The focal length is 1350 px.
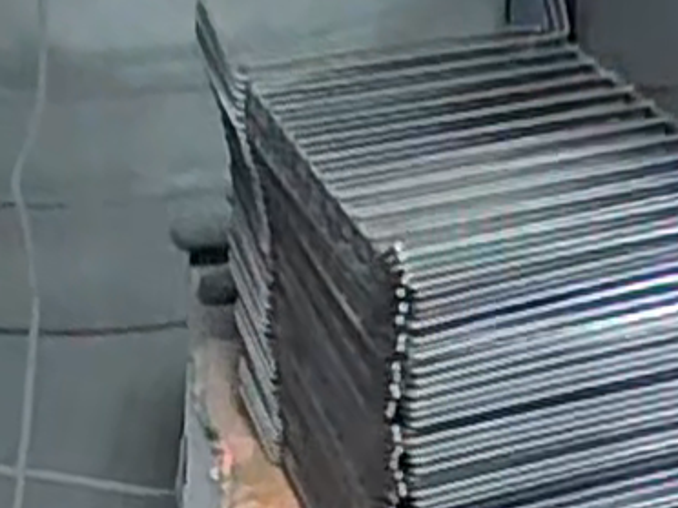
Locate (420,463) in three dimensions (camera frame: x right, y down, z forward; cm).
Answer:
(3.5, 9.1, 58.2)

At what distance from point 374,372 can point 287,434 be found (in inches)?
8.55

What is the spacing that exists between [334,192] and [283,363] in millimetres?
183

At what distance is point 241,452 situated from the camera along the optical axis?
0.848 m

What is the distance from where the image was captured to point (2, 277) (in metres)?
1.720

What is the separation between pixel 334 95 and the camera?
70.6 cm

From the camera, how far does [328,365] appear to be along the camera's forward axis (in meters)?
0.681

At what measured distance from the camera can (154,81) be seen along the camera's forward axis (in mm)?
1525

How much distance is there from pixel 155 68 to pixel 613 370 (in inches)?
40.39

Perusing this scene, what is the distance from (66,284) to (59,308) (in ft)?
0.112

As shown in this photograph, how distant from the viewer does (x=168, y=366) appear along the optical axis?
177.6 cm

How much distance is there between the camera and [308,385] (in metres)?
0.731

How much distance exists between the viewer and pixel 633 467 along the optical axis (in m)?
0.634

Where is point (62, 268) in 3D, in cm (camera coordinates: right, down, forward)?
(-33.6, 1.8, 166.9)

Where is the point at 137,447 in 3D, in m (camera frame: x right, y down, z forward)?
(-0.266, 0.256, 1.802)

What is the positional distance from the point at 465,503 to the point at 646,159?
184mm

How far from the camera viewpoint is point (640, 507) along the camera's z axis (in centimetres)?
65.4
